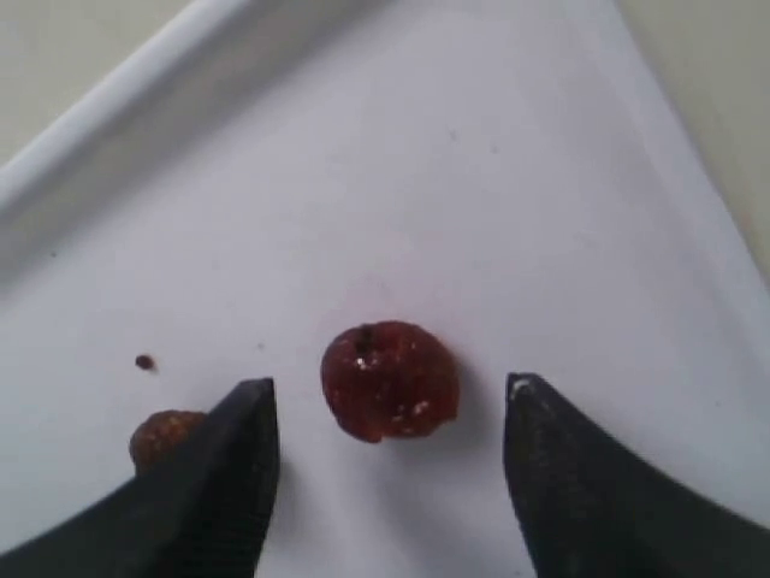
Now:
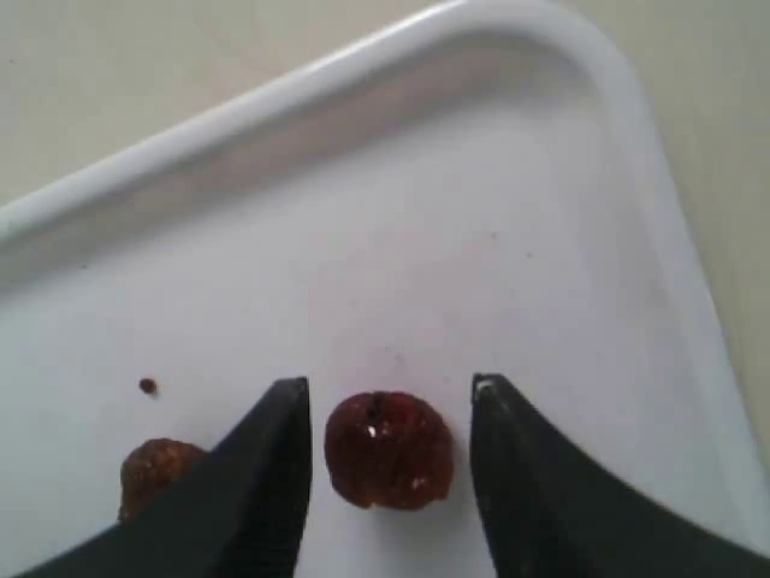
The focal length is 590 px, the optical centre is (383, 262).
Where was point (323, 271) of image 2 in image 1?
[286, 212]
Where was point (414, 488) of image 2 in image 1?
[417, 413]
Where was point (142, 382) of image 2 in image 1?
[138, 359]
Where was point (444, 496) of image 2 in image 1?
[453, 417]
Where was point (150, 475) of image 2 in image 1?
[156, 446]
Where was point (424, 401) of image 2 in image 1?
[414, 325]
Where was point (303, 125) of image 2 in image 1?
[231, 60]
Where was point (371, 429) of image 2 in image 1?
[360, 361]
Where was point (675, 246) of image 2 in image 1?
[646, 108]
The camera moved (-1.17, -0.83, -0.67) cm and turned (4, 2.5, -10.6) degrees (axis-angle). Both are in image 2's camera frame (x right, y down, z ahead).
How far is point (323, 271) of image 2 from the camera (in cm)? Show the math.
Match in image 1: (286, 212)
Lens distortion: small
Corrected for the turn = (286, 212) rotated by (-4, -2.5, 10.6) degrees = (267, 233)
Disparity in x = 267 - 323 = -56 px
Pixels from centre = 267 - 383 = -116 px
Depth = (focal length * move right - pixels from centre * move ahead) / disparity = (590 * (-1.17) - (-116) * (-0.67)) / (-56) = (-690.3 - 77.72) / (-56) = -768.02 / (-56) = 13.7 cm
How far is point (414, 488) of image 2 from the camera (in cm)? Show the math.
Match in image 1: (417, 413)
Lens distortion: small
Corrected for the turn = (417, 413) rotated by (-4, -2.5, 10.6) degrees = (359, 459)
Disparity in x = 359 - 414 = -55 px
Pixels from centre = 359 - 383 = -24 px
Depth = (focal length * move right - pixels from centre * move ahead) / disparity = (590 * (-1.17) - (-24) * (-0.67)) / (-55) = (-690.3 - 16.08) / (-55) = -706.38 / (-55) = 12.8 cm
